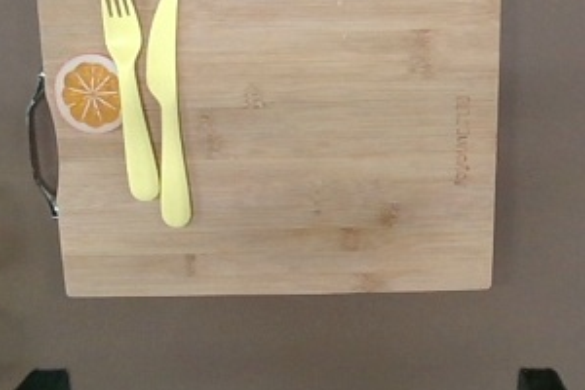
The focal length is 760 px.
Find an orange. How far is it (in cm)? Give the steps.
Position in the image: (88, 86)
Opposite edges: (87, 55), (87, 131)
Apparent size = 131 − 55 = 76 px
Physical size ≈ 5.5 cm
Distance = focal length × physical size / apparent size = 760 × 5.5 / 76 = 55.0 cm
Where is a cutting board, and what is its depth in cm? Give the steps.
Position in the image: (340, 100)
Opposite edges: (57, 140), (496, 136)
Apparent size = √((496 − 57)² + (140 − 136)²) = 439 px
Physical size ≈ 32.3 cm
Distance = focal length × physical size / apparent size = 760 × 32.3 / 439 = 55.9 cm
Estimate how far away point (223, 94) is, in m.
0.549
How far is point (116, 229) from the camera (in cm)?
56.9
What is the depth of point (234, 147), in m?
0.558
